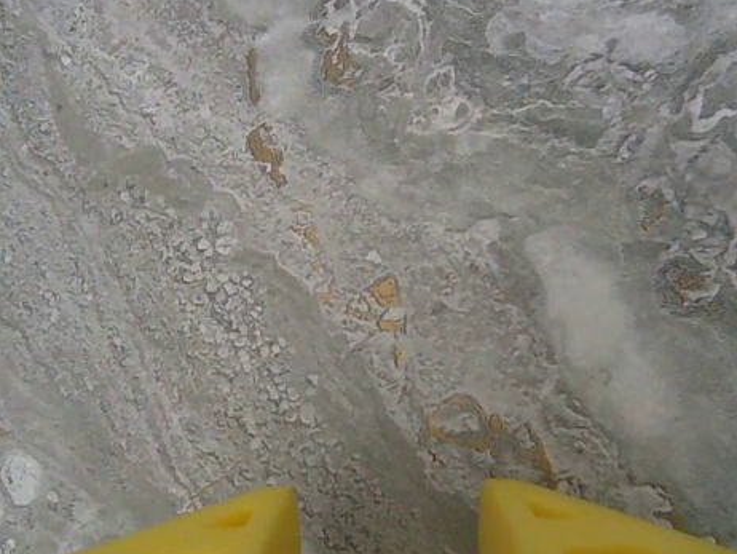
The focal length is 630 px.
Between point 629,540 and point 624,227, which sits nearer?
point 629,540

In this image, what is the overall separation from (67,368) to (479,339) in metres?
0.082

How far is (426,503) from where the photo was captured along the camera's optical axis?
9.9cm

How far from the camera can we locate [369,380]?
0.103 m

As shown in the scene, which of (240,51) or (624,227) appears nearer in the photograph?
(624,227)

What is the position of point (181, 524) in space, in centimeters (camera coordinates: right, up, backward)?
(-2.3, -3.1, -7.8)

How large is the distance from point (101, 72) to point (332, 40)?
0.050 metres

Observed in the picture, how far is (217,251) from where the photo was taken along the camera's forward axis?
0.114 meters

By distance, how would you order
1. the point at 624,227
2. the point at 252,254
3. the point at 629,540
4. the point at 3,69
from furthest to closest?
1. the point at 3,69
2. the point at 252,254
3. the point at 624,227
4. the point at 629,540

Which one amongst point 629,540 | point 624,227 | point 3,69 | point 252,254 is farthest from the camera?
point 3,69

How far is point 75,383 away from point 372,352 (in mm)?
62

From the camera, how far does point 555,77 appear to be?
0.314ft

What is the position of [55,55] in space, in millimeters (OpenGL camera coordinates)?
(-65, 46, -130)

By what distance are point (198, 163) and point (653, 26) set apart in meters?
0.080

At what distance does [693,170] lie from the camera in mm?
88

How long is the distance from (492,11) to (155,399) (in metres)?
0.090

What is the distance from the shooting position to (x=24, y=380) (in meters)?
0.127

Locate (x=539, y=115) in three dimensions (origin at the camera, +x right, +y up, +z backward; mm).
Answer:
(27, 25, -96)

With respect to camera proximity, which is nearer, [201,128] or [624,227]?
[624,227]

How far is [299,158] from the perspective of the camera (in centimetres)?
11.0

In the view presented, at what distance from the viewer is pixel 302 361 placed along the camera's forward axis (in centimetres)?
10.7

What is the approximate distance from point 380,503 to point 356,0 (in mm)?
85

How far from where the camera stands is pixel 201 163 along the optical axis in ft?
0.382
